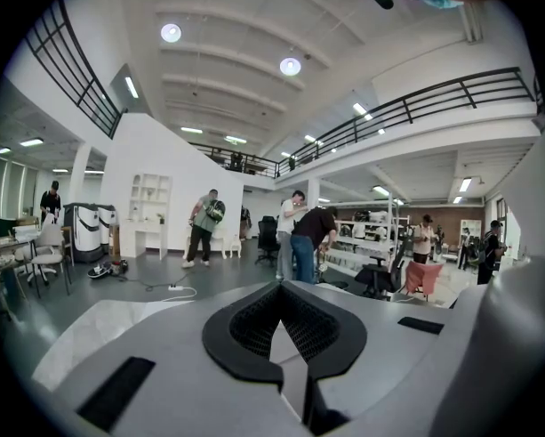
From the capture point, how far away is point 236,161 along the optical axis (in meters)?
5.106

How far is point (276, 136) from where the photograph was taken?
19.342 ft

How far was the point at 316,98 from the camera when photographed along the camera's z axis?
141.86 inches

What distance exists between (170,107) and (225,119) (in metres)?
2.780

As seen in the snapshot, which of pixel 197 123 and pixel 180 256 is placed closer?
pixel 180 256

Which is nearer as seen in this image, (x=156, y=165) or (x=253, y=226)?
(x=156, y=165)

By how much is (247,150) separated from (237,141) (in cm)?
106.7

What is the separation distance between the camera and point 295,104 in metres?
4.490

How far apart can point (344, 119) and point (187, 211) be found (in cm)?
710.3

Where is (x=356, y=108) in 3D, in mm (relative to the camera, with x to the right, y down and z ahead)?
(3090, -4106, 3603)

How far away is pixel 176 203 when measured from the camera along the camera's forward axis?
2.889 metres

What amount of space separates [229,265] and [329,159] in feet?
11.082

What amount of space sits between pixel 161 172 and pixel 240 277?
9.984 ft

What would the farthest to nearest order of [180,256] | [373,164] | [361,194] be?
[361,194] > [180,256] > [373,164]

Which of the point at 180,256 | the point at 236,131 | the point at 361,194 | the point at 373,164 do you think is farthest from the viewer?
the point at 236,131

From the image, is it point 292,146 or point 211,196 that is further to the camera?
point 292,146

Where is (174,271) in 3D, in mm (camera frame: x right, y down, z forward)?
(-1730, 951, 2008)

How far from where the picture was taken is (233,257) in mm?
3316

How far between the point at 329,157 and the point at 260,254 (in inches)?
127.66

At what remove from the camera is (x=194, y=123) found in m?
5.642

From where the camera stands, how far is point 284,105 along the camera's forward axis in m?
4.867

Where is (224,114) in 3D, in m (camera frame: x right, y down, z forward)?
(-2.279, -4.846, 5.137)

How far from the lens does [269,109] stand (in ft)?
16.431
